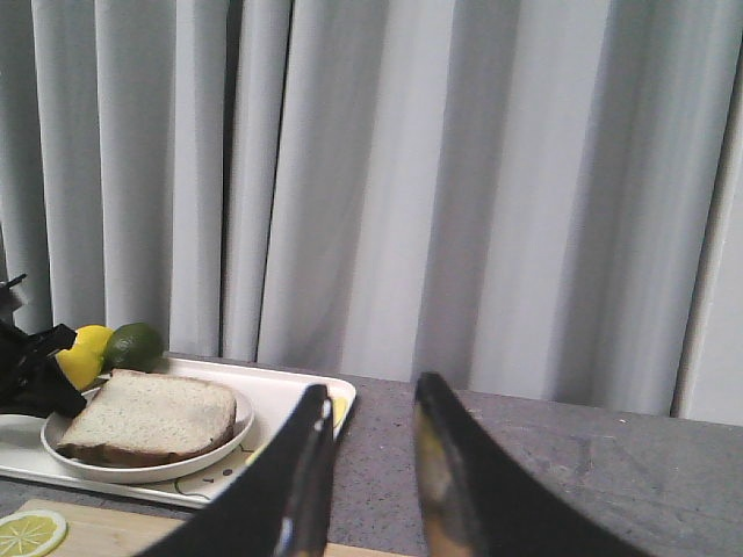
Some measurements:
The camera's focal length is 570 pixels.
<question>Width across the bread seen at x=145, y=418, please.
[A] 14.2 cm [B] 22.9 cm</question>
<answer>A</answer>
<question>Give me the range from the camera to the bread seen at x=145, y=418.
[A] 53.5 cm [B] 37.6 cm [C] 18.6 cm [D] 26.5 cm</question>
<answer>A</answer>
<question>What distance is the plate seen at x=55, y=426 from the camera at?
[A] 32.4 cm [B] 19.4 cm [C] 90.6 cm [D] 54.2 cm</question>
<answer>D</answer>
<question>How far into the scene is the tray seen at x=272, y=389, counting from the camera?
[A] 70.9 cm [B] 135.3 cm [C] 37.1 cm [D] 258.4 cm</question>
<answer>A</answer>
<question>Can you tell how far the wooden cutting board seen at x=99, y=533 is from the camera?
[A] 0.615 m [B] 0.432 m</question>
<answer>B</answer>
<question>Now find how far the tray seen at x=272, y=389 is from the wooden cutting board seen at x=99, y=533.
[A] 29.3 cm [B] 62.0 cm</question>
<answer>A</answer>
